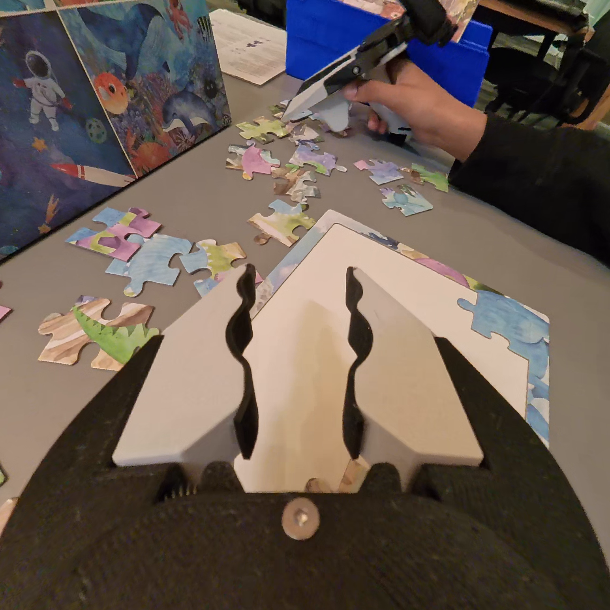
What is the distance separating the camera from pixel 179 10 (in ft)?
0.90

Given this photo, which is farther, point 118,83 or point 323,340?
point 118,83

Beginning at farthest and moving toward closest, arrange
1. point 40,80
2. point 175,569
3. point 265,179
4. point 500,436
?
point 265,179, point 40,80, point 500,436, point 175,569

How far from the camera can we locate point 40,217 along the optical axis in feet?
0.71

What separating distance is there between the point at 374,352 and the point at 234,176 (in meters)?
0.28

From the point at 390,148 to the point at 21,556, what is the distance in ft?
1.52

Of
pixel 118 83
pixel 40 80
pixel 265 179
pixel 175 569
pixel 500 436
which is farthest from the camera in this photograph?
pixel 265 179

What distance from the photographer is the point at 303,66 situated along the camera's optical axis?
47.8cm

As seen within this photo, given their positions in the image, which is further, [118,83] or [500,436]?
[118,83]

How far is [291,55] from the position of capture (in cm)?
47.3

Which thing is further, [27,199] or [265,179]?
[265,179]

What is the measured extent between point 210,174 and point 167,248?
10.8 centimetres

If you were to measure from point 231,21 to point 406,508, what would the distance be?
2.631ft

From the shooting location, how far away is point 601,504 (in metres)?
0.19

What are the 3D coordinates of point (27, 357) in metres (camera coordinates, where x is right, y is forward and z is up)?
(-0.151, 0.175, -0.028)

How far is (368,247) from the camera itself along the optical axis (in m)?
0.28

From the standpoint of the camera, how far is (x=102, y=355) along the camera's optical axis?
183 mm

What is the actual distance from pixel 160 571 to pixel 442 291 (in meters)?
0.27

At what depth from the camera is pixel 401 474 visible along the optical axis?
6.6 cm

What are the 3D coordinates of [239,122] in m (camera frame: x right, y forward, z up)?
(-0.077, 0.376, 0.217)

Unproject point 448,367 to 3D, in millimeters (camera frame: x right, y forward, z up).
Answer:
(38, 83, -16)

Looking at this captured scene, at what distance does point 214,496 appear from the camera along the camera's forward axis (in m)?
0.05

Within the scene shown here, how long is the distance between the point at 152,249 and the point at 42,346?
0.301ft
